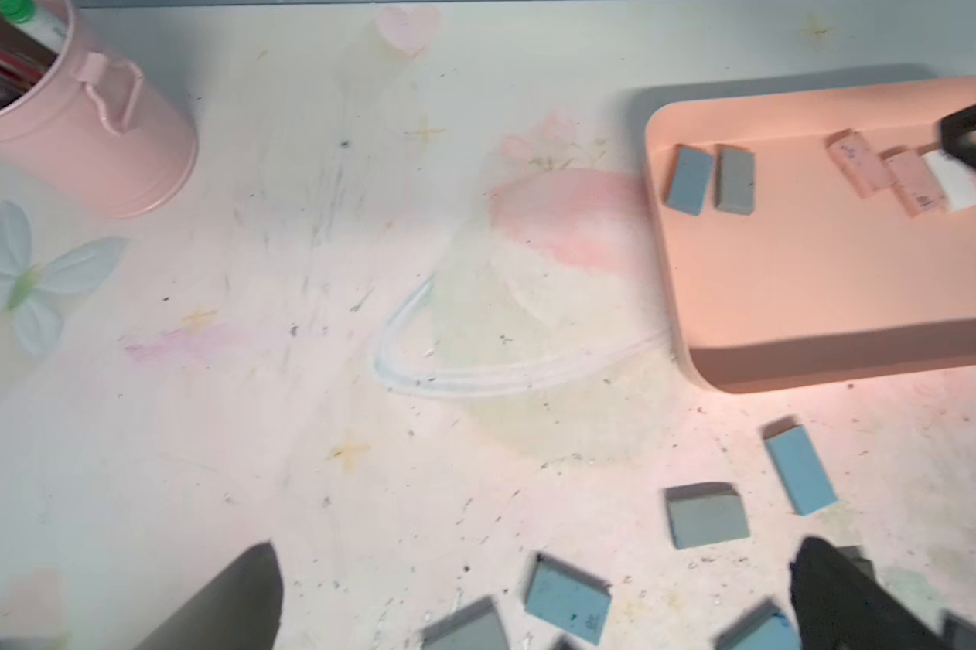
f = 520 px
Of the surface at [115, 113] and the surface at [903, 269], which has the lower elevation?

surface at [903, 269]

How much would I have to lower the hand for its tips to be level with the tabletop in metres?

0.239

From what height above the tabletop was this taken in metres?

0.346

